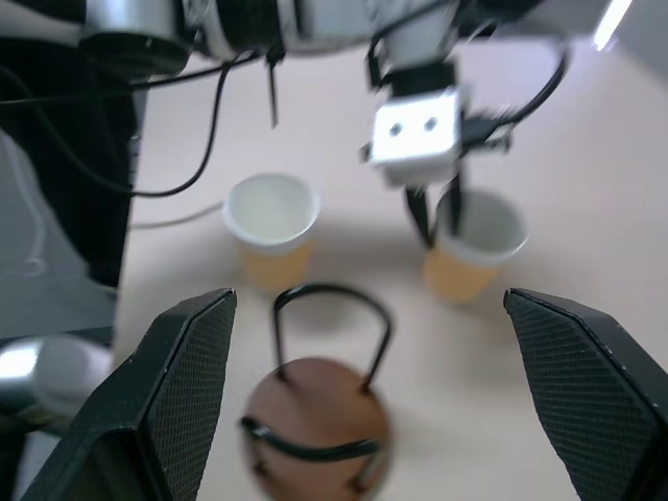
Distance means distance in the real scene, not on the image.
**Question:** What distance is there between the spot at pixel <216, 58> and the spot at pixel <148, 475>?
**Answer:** 11.1 in

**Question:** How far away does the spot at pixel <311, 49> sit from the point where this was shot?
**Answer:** 11.1 in

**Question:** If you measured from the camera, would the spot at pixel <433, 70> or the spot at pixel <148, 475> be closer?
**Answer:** the spot at pixel <148, 475>

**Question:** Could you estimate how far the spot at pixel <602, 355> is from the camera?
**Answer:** 2.7 in

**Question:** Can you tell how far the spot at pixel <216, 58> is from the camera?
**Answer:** 11.1 in

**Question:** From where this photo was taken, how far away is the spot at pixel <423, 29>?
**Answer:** 10.6 in

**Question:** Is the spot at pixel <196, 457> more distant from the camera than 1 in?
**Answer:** yes

